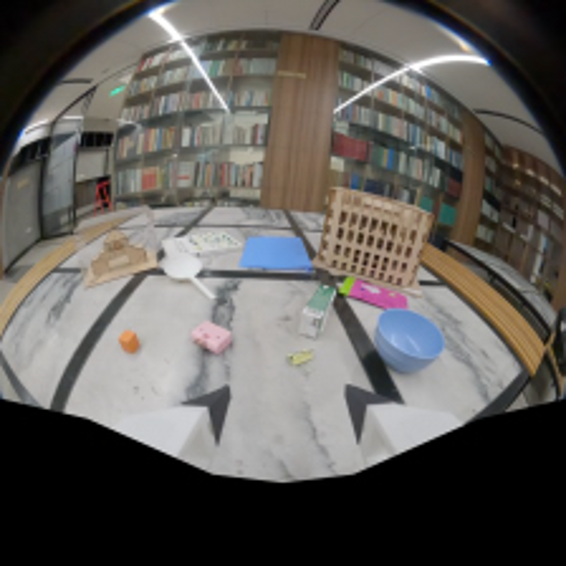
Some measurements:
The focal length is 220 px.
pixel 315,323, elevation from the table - 36 millimetres.
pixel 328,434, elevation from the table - 0 millimetres.
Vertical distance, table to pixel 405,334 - 22 millimetres.
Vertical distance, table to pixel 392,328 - 33 millimetres.
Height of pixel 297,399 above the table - 0 millimetres.
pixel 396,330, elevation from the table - 28 millimetres.
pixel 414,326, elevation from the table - 46 millimetres.
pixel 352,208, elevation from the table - 212 millimetres.
